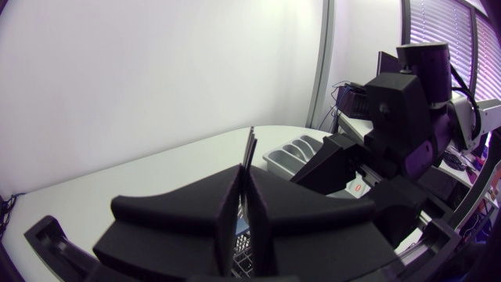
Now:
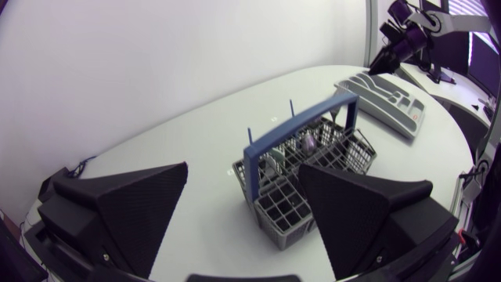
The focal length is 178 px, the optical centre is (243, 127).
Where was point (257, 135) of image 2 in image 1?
hidden
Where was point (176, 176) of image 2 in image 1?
on the gripper
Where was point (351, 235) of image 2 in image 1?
on the gripper
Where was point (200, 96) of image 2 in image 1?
[119, 153]
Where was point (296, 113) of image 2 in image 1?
hidden
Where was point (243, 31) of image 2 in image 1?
[170, 86]
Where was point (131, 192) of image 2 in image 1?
on the gripper
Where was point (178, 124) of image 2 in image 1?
[94, 181]
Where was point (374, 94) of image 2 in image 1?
hidden
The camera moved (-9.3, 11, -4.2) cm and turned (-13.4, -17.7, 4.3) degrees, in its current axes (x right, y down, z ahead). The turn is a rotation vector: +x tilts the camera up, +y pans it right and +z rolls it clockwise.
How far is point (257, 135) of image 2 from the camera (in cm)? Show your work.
In image 1: hidden, so can't triangulate
Depth by eye ~ 52.2 cm
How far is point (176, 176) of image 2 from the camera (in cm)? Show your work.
In image 1: it moves with the camera, so can't triangulate
Depth by eye ~ 8.7 cm
